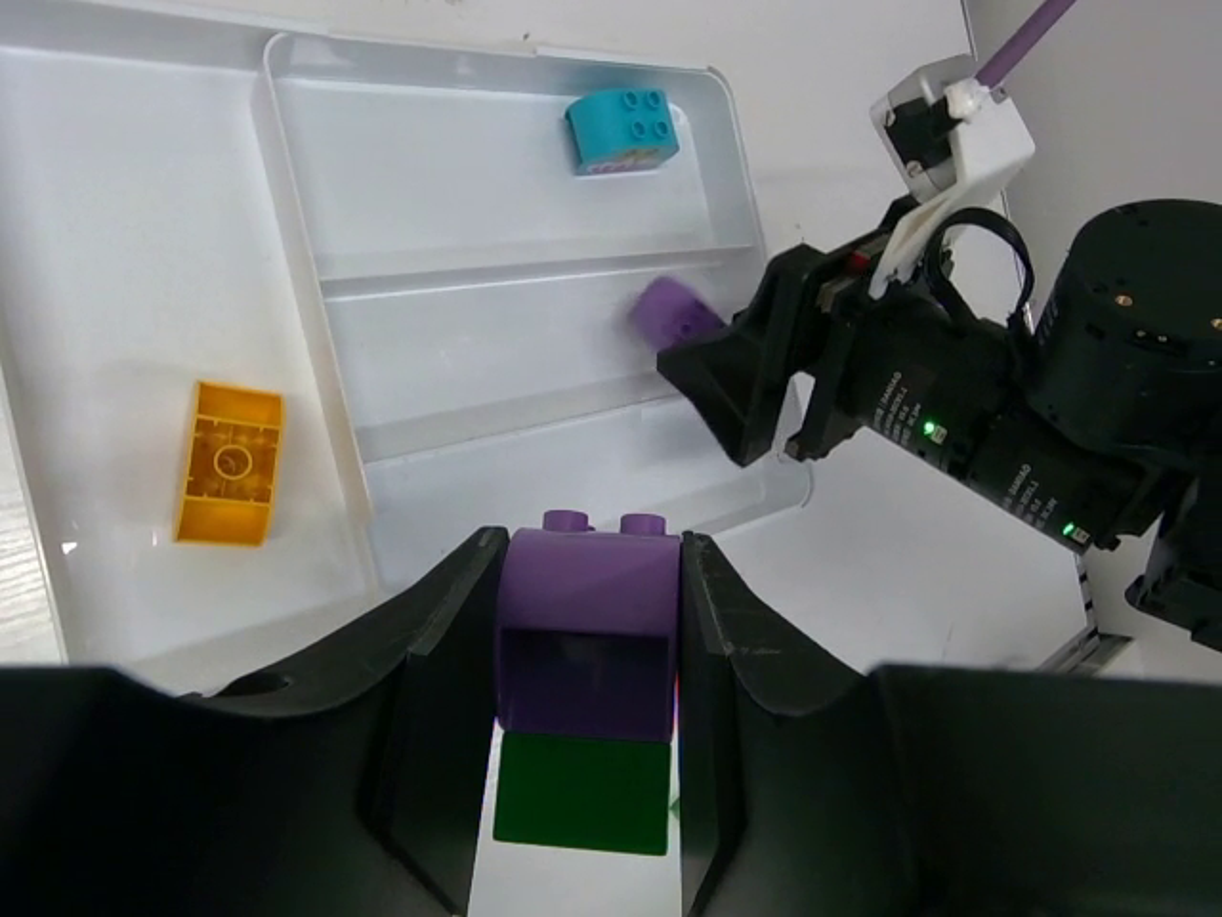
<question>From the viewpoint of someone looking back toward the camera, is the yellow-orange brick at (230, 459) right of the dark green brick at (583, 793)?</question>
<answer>Yes</answer>
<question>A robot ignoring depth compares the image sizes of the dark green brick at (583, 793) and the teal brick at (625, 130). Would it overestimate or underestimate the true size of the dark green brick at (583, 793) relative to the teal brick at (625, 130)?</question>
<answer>Overestimate</answer>
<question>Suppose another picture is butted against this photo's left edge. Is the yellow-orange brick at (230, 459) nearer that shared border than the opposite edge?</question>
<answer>Yes</answer>
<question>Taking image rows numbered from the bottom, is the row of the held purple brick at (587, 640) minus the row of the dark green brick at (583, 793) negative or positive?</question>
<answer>Positive</answer>
